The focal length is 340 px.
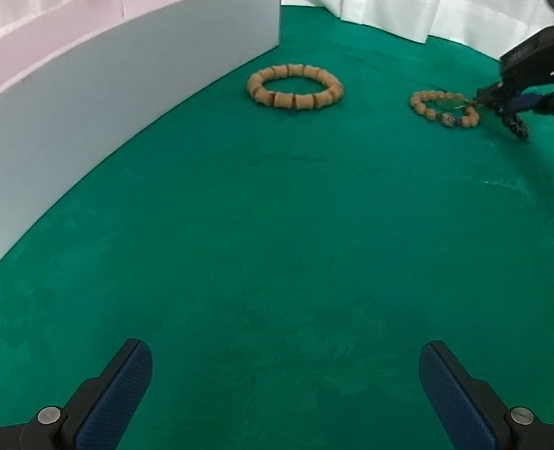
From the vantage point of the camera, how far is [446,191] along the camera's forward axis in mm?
224

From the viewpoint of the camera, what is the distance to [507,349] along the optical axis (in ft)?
0.47

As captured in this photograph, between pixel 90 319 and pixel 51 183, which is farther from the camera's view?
pixel 51 183

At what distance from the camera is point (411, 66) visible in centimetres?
37.5

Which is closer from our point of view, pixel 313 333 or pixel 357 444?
pixel 357 444

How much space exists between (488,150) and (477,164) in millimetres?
36

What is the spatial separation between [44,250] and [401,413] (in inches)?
9.08

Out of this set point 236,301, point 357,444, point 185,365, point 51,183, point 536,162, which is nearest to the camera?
point 357,444

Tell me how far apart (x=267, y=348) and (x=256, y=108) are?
21.4cm

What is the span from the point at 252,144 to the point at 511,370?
230 mm

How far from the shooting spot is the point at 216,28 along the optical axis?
0.29 meters

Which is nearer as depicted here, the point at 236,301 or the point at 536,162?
the point at 236,301

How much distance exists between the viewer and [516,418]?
58 mm

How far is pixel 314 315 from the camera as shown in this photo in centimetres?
16.3

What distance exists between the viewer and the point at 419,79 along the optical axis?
0.35 meters

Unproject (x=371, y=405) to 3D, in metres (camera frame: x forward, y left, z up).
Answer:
(0.132, -0.042, -0.080)

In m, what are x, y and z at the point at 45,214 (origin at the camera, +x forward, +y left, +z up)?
(0.210, 0.171, 0.011)

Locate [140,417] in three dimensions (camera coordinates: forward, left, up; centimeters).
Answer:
(12.7, 6.2, -8.6)

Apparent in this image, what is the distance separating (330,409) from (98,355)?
11.6cm

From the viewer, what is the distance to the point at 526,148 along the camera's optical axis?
0.27 meters

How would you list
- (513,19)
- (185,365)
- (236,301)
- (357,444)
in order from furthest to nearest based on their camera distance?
(513,19)
(236,301)
(185,365)
(357,444)

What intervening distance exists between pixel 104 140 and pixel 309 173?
0.16 metres

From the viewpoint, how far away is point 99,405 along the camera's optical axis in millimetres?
69
